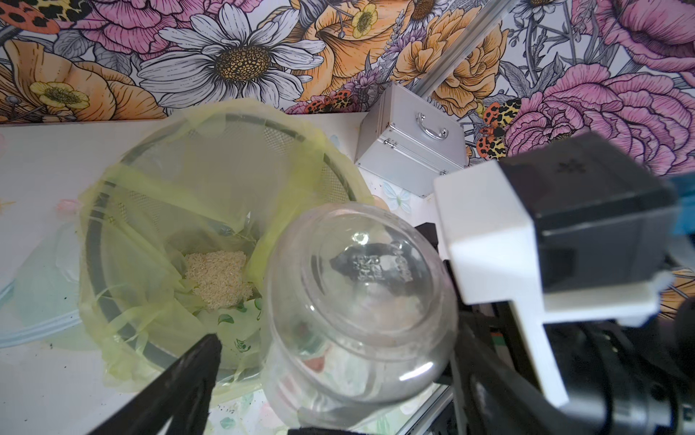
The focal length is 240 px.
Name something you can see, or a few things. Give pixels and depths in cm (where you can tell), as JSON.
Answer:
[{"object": "yellow-green bag", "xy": [158, 181], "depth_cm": 21.2}, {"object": "upturned jar", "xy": [361, 301]}]

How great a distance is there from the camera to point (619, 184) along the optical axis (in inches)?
2.31

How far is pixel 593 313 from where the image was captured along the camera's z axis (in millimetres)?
72

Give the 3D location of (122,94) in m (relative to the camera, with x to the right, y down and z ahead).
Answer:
(-0.378, -0.189, 0.423)

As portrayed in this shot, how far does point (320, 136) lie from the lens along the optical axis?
0.28 metres

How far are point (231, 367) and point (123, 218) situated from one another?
13.4 centimetres

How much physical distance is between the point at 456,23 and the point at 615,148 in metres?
0.74

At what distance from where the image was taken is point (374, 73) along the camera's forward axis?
649 mm

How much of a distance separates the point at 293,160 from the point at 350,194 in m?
0.08

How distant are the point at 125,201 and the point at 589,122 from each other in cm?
80.1

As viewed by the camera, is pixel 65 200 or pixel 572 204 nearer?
pixel 572 204

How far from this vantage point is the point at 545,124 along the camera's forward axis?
0.58 meters

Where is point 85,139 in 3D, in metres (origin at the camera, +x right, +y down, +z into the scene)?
(-0.432, -0.113, 0.413)

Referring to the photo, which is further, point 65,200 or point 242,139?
point 65,200

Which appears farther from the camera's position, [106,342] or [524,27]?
[524,27]

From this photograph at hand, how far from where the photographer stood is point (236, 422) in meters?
0.37

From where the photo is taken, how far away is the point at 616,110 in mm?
492

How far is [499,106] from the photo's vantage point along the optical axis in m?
0.65
